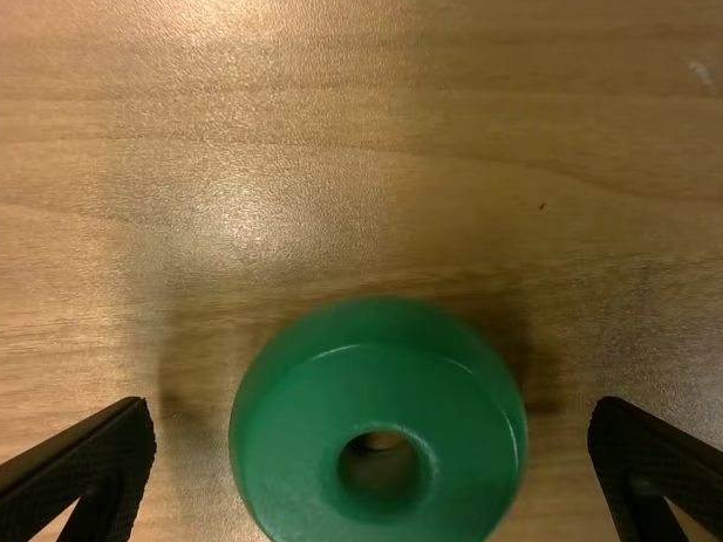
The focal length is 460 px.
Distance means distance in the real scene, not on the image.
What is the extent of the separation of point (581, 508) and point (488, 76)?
9.8 cm

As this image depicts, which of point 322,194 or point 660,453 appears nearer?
point 660,453

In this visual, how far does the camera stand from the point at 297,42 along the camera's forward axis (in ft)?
0.269

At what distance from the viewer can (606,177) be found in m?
0.087

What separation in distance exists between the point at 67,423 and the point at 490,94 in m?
0.113

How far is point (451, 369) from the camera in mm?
77

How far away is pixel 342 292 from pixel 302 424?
0.028m

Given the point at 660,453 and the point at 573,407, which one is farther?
the point at 573,407

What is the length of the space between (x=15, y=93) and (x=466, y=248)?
0.297 ft

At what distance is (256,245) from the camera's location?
92 mm

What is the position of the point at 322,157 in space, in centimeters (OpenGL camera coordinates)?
(-0.7, 2.2, -8.7)

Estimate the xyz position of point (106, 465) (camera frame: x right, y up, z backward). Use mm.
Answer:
(-39, -30, -69)

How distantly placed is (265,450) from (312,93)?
65 millimetres

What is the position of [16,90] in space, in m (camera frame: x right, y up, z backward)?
(-0.064, 0.034, -0.085)

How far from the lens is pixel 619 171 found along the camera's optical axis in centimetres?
8.7

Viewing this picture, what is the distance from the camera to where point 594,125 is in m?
0.085

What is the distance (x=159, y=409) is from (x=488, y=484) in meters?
0.070

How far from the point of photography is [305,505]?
0.271 ft

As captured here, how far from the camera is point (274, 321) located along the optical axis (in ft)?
0.314

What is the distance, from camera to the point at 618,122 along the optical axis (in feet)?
0.278
